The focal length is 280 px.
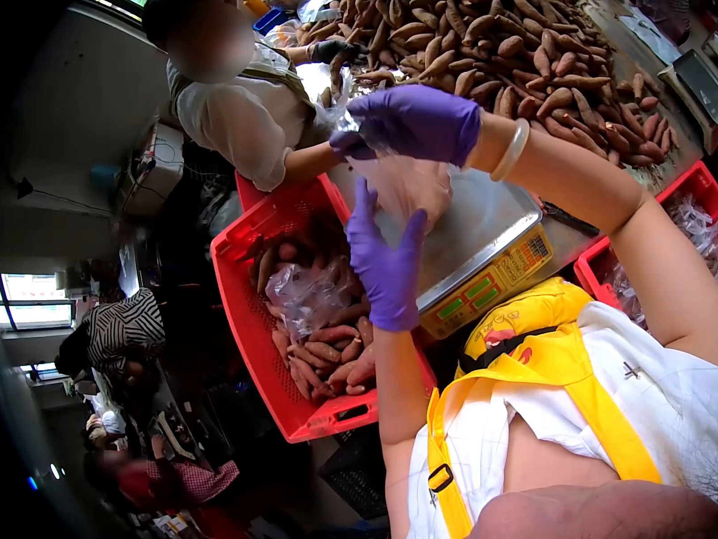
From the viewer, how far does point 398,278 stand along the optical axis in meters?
0.297

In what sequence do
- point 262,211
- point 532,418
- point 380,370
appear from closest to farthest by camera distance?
point 532,418, point 380,370, point 262,211

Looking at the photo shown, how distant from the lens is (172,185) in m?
1.408

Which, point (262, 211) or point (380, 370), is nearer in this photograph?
point (380, 370)

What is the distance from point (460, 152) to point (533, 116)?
506 mm

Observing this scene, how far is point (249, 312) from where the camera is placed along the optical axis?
2.615 ft

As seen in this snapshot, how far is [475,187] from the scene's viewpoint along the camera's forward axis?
519mm

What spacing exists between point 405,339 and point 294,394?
22.33 inches

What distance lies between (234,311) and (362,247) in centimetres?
58.5

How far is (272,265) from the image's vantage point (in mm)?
820

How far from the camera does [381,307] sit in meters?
0.313

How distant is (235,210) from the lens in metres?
1.775

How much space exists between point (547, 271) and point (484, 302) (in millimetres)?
193

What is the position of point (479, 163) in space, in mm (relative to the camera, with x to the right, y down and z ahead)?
(104, -95, 214)

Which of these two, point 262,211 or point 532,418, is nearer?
point 532,418

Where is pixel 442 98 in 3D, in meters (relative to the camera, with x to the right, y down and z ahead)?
(0.065, -0.145, 0.192)

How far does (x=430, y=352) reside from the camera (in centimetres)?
67.9

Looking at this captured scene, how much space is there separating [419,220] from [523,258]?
0.348 meters

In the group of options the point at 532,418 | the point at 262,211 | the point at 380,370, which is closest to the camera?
the point at 532,418

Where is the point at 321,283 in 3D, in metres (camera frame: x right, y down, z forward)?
(-0.101, 0.036, 0.726)

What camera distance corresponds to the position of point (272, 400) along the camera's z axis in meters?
0.666

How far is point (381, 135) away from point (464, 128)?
0.097 m
